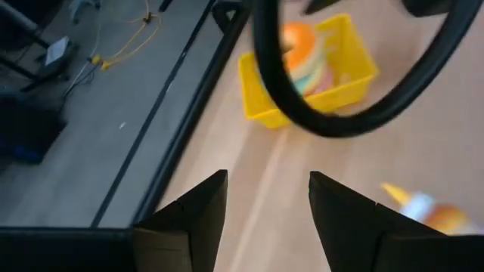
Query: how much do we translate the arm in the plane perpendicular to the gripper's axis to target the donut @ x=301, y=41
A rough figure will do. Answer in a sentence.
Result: To line the gripper up with the donut @ x=301, y=41, it should move 5 centimeters right and 6 centimeters up.
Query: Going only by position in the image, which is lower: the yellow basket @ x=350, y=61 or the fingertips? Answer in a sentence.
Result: In the image, the fingertips appear lower than the yellow basket @ x=350, y=61.
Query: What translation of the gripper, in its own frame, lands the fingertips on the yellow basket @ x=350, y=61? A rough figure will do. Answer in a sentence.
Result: The end effector reaches the yellow basket @ x=350, y=61 with its fingertips after moving 13 centimeters right, 4 centimeters up and 24 centimeters forward.
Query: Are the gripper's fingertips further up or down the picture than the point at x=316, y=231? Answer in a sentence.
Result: In the picture, the gripper's fingertips appear further up.
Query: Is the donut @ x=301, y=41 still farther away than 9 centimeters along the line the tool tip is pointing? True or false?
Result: true
